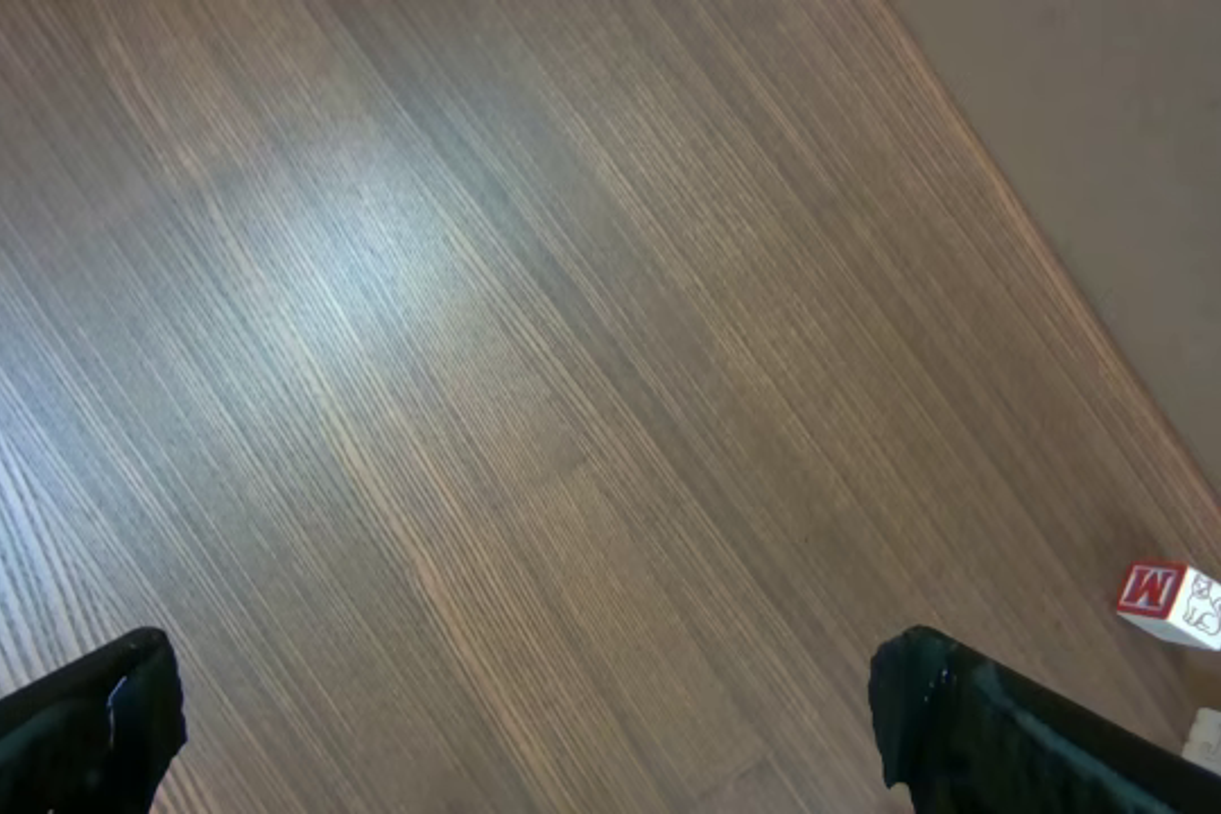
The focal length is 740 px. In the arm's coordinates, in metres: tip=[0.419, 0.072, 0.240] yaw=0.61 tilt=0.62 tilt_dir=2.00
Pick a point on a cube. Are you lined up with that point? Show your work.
Cube: at (1174, 602)
Spot straight below the gripper: (467, 562)
Offset right in the image ≈ 0.336 m
Offset up in the image ≈ -0.017 m
Image right, in the arm's axes = (cos(yaw), sin(yaw)) = (cos(0.61), sin(0.61)) = (0.820, 0.573)
Image up, in the arm's axes = (-sin(yaw), cos(yaw)) = (-0.573, 0.820)
Move = offset right × image right + offset up × image up = 0.336 × (0.820, 0.573) + (-0.017) × (-0.573, 0.820) = (0.285, 0.179) m
Target = tip + move = (0.419, 0.072) + (0.285, 0.179) = (0.704, 0.251) m
Distance to move = √(0.285² + 0.179²) = 0.337 m
Lined up (within 0.02 m)? 0.337 ≥ 0.02, so no
